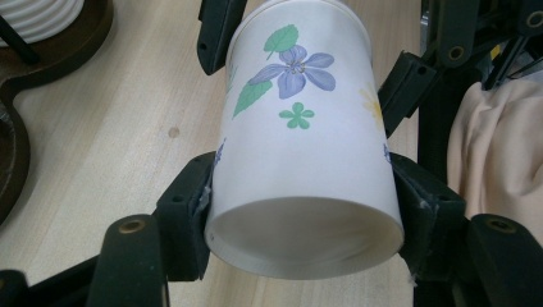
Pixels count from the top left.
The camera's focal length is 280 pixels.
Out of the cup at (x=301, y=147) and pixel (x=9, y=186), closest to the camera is the cup at (x=301, y=147).
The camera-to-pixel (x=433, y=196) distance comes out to 6 centimetres.
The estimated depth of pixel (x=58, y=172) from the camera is 14 centimetres.
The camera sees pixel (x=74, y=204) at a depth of 14 centimetres.
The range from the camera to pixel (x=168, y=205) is 6 centimetres.
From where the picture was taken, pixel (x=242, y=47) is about 9 centimetres away.
